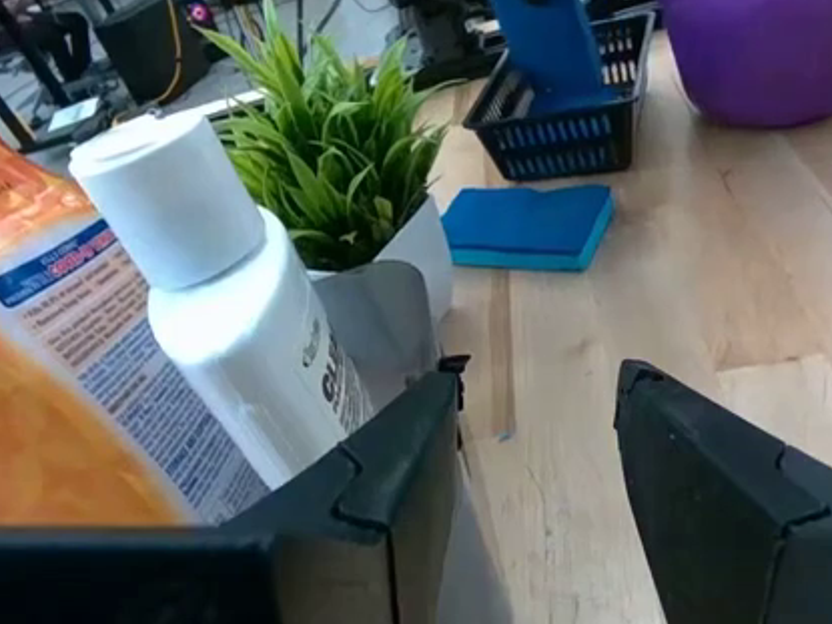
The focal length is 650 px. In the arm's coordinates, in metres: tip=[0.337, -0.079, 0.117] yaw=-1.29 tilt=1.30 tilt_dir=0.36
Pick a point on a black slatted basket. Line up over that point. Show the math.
Black slatted basket: pixel (566, 119)
Where the gripper would land: below the picture
Gap right in the picture ≈ 0.020 m
Gap up in the picture ≈ 0.297 m
Picture right, in the arm's axes = (cos(yaw), sin(yaw)) = (cos(-1.29), sin(-1.29)) = (0.277, -0.961)
Picture up, in the arm's axes = (-sin(yaw), cos(yaw)) = (0.961, 0.277)
Move = gap right × picture right + gap up × picture up = 0.020 × (0.277, -0.961) + 0.297 × (0.961, 0.277) = (0.291, 0.063) m
New position = tip + move = (0.337, -0.079) + (0.291, 0.063) = (0.628, -0.016) m
Distance to move = √(0.291² + 0.063²) = 0.298 m
Already lined up (within 0.02 m)? 0.298 ≥ 0.02, so no
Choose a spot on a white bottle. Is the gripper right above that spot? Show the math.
White bottle: pixel (225, 289)
Where the gripper would land: below the picture
Gap right in the picture ≈ -0.057 m
Gap up in the picture ≈ 0.024 m
Picture right, in the arm's axes = (cos(yaw), sin(yaw)) = (cos(-1.29), sin(-1.29)) = (0.277, -0.961)
Picture up, in the arm's axes = (-sin(yaw), cos(yaw)) = (0.961, 0.277)
Move = gap right × picture right + gap up × picture up = -0.057 × (0.277, -0.961) + 0.024 × (0.961, 0.277) = (0.007, 0.061) m
New position = tip + move = (0.337, -0.079) + (0.007, 0.061) = (0.344, -0.018) m
Distance to move = √(0.007² + 0.061²) = 0.061 m
Lined up (within 0.02 m)? 0.061 ≥ 0.02, so no
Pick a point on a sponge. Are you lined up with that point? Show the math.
Sponge: pixel (548, 29)
Where the gripper would land: below the picture
Gap right in the picture ≈ 0.022 m
Gap up in the picture ≈ 0.382 m
Picture right, in the arm's axes = (cos(yaw), sin(yaw)) = (cos(-1.29), sin(-1.29)) = (0.277, -0.961)
Picture up, in the arm's axes = (-sin(yaw), cos(yaw)) = (0.961, 0.277)
Move = gap right × picture right + gap up × picture up = 0.022 × (0.277, -0.961) + 0.382 × (0.961, 0.277) = (0.373, 0.085) m
New position = tip + move = (0.337, -0.079) + (0.373, 0.085) = (0.710, 0.006) m
Distance to move = √(0.373² + 0.085²) = 0.383 m
Lined up (within 0.02 m)? 0.383 ≥ 0.02, so no
